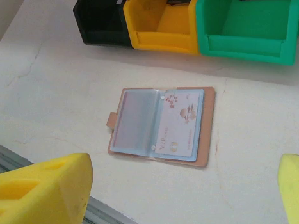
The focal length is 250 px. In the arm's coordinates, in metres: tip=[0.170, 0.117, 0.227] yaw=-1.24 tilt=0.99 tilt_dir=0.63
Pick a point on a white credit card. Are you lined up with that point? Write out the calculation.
White credit card: at (182, 122)
Going straight down, the gripper lands at: (265, 187)
Offset right in the image ≈ -0.098 m
Offset up in the image ≈ 0.081 m
Image right, in the arm's axes = (cos(yaw), sin(yaw)) = (cos(-1.24), sin(-1.24)) = (0.325, -0.946)
Image up, in the arm's axes = (-sin(yaw), cos(yaw)) = (0.946, 0.325)
Move = offset right * image right + offset up * image up = -0.098 * (0.325, -0.946) + 0.081 * (0.946, 0.325) = (0.045, 0.119) m
Target = tip + move = (0.170, 0.117) + (0.045, 0.119) = (0.215, 0.236) m
Length of the move = sqrt(0.045^2 + 0.119^2) = 0.127 m
Lined up (within 0.02 m)? 0.127 >= 0.02, so no
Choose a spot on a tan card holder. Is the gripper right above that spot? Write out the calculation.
Tan card holder: at (206, 134)
Going straight down, the gripper lands at: (265, 187)
Offset right in the image ≈ -0.066 m
Offset up in the image ≈ 0.064 m
Image right, in the arm's axes = (cos(yaw), sin(yaw)) = (cos(-1.24), sin(-1.24)) = (0.325, -0.946)
Image up, in the arm's axes = (-sin(yaw), cos(yaw)) = (0.946, 0.325)
Move = offset right * image right + offset up * image up = -0.066 * (0.325, -0.946) + 0.064 * (0.946, 0.325) = (0.039, 0.083) m
Target = tip + move = (0.170, 0.117) + (0.039, 0.083) = (0.209, 0.200) m
Length of the move = sqrt(0.039^2 + 0.083^2) = 0.092 m
Lined up (within 0.02 m)? 0.092 >= 0.02, so no
